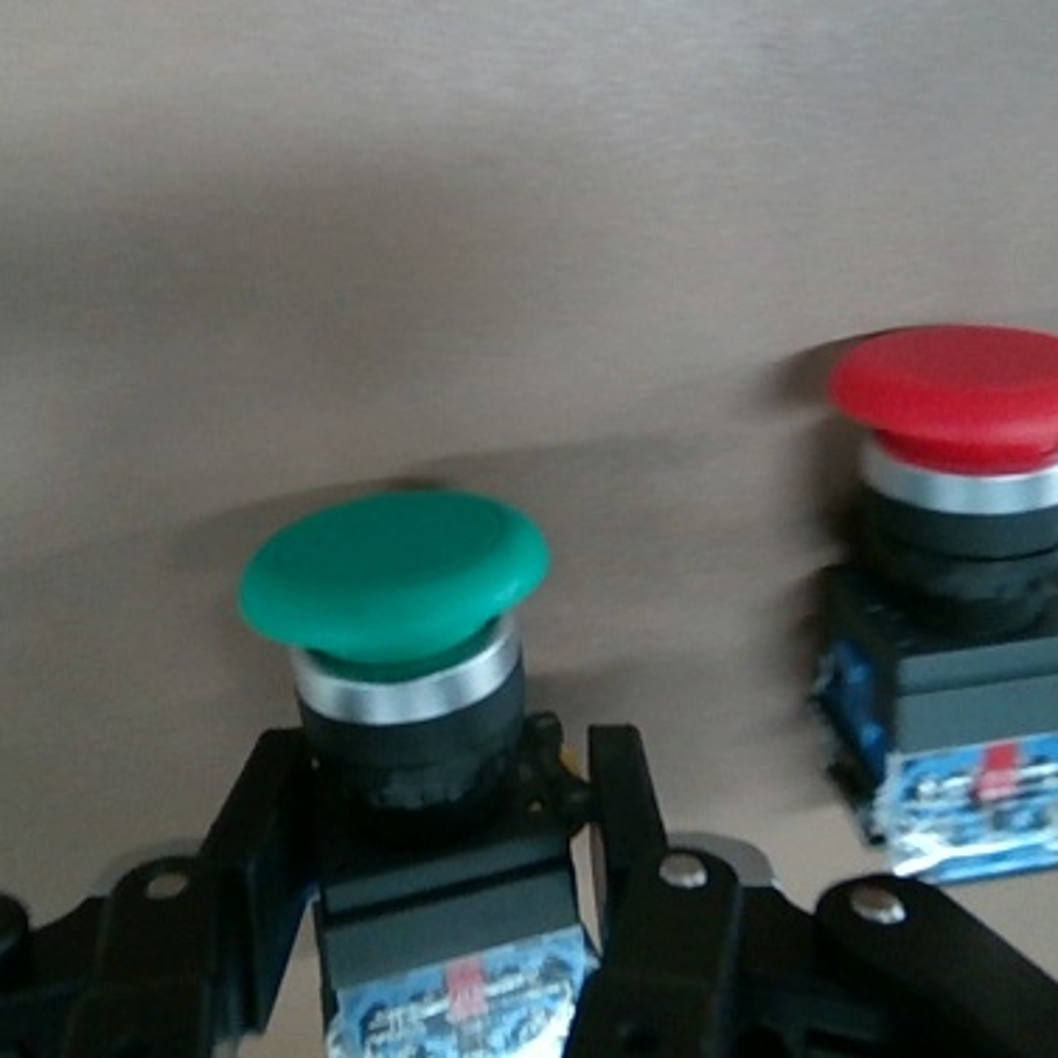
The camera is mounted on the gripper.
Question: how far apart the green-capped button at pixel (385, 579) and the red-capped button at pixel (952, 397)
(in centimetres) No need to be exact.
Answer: 7

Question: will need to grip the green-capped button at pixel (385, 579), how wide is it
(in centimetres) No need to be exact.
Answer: 4

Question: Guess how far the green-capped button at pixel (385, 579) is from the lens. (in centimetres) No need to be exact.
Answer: 13

